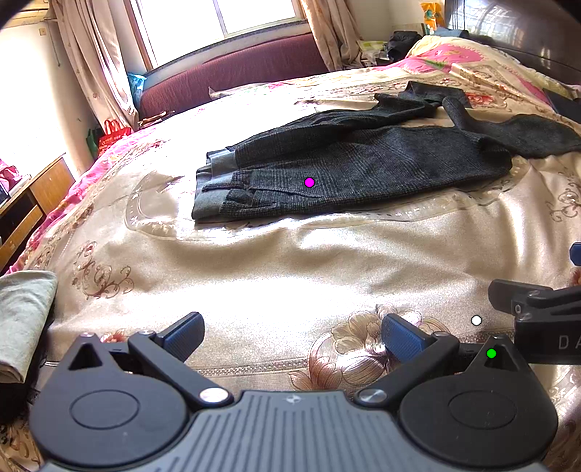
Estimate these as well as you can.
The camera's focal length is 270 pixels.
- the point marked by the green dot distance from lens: 2.7 inches
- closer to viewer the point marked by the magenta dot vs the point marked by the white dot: the point marked by the white dot
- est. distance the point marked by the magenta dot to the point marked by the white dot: 9.3 inches
